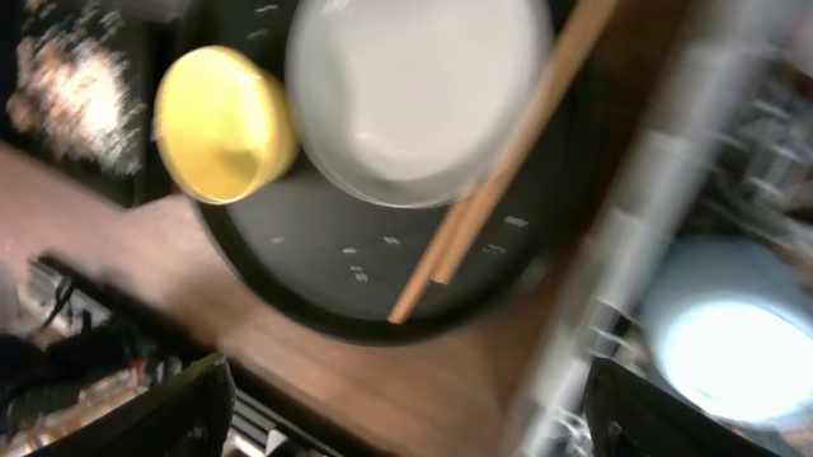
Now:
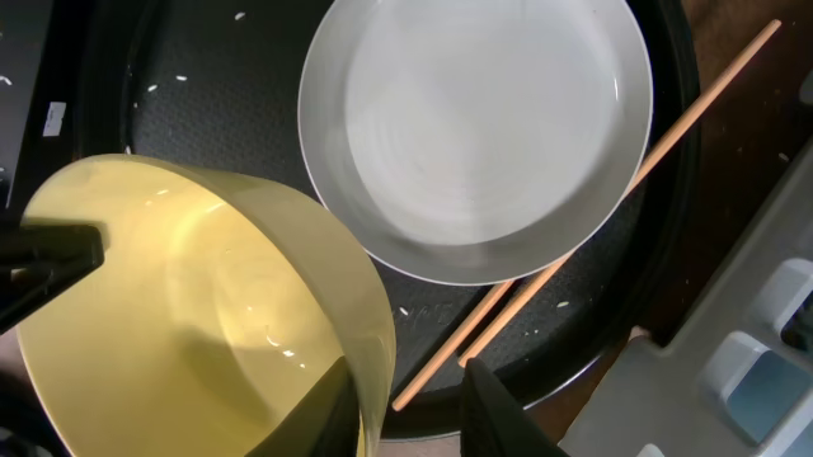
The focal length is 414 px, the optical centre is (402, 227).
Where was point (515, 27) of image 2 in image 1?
out of view
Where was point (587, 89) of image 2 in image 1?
[500, 29]
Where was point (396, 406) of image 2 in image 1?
[394, 319]
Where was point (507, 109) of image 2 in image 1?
[441, 60]
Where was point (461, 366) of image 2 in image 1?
[441, 283]
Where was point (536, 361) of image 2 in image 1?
[500, 273]
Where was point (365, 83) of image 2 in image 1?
[338, 62]
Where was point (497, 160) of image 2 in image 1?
[440, 103]
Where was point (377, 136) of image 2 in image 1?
[352, 101]
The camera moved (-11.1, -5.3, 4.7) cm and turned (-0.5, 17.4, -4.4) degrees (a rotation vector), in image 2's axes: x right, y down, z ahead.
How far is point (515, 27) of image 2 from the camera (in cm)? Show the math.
Same point in image 1: out of view, so can't triangulate
Depth: about 22.5 cm
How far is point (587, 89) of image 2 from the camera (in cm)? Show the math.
Same point in image 1: (500, 29)
Lens distortion: small
Without the rotation = (500, 29) rotated by (0.5, -17.4, 4.4) degrees = (387, 34)
Shift in x = 387 - 587 = -200 px
Pixels from centre = 387 - 402 = -15 px
Depth = (focal length * move right - pixels from centre * move ahead) / shift = (414 * (-11.1) - (-15) * 4.7) / (-200) = (-4595.4 - (-70.5)) / (-200) = -4524.9 / (-200) = 22.6 cm
